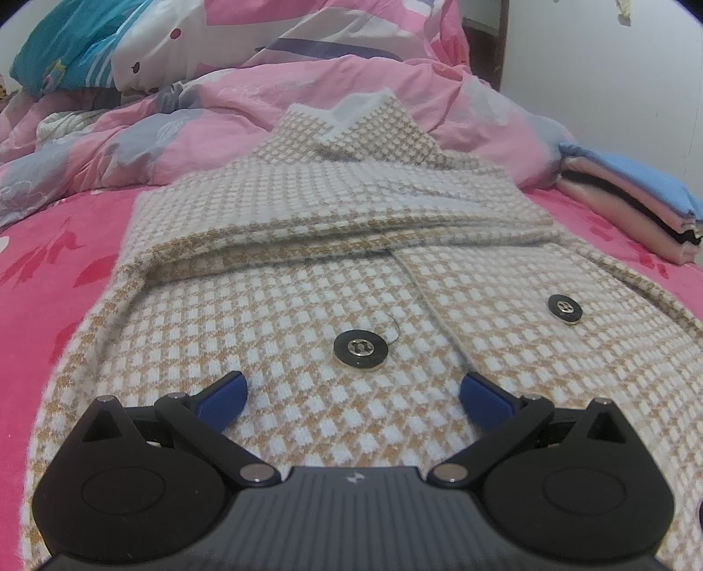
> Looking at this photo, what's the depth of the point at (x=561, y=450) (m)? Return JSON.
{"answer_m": 0.058}
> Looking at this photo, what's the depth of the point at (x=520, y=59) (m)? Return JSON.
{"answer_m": 1.360}
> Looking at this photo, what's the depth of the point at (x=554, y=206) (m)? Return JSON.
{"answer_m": 0.441}
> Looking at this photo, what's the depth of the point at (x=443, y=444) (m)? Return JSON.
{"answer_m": 0.116}
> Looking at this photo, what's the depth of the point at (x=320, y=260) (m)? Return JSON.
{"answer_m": 0.227}
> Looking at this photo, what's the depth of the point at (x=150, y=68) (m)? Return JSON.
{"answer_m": 0.392}
